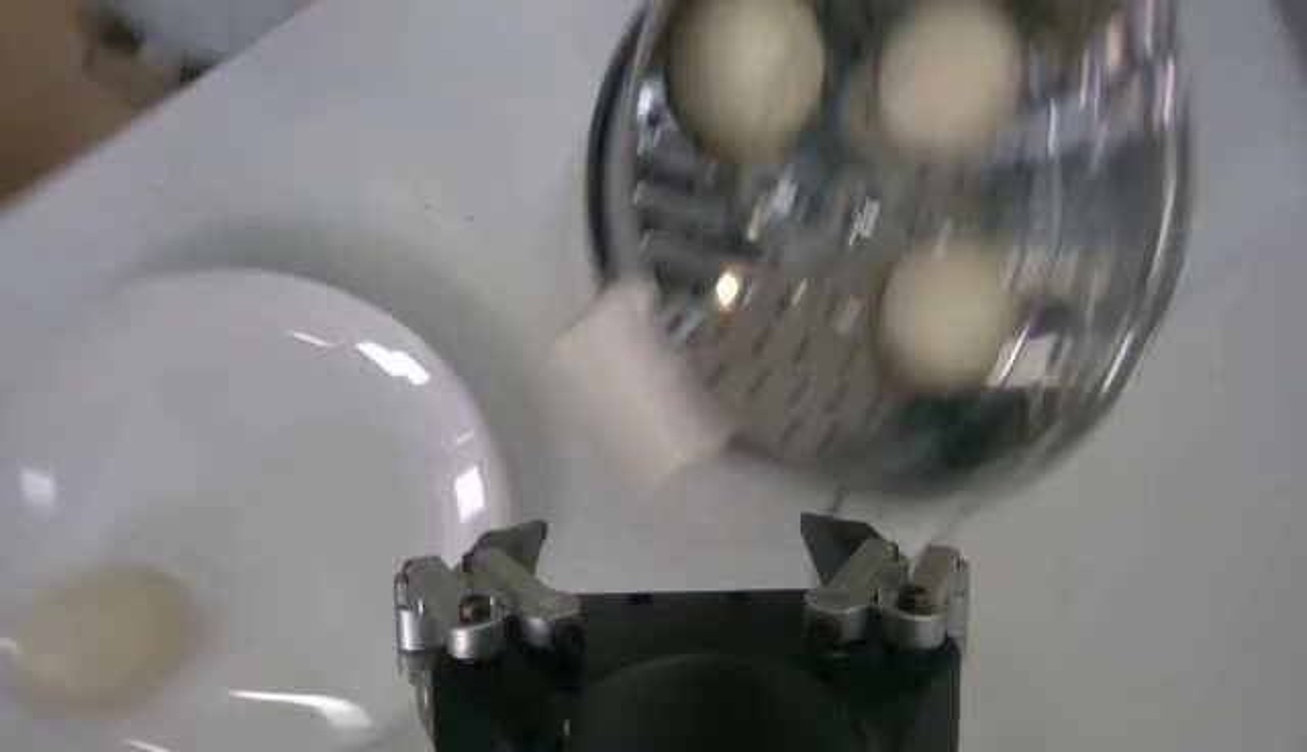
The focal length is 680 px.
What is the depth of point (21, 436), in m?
0.395
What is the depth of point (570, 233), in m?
0.472
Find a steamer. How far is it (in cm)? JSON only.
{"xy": [1144, 266], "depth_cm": 35.1}
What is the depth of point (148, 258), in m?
0.408
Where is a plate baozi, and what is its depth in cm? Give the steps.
Location: (103, 622)
Edge pixels: (77, 576), (138, 697)
Span in pixels = sqrt((138 - 77)^2 + (697 - 576)^2) = 136 px
Real span ≈ 8.7 cm
Distance = focal length * real span / span in pixels = 680 * 8.7 / 136 = 43.5 cm
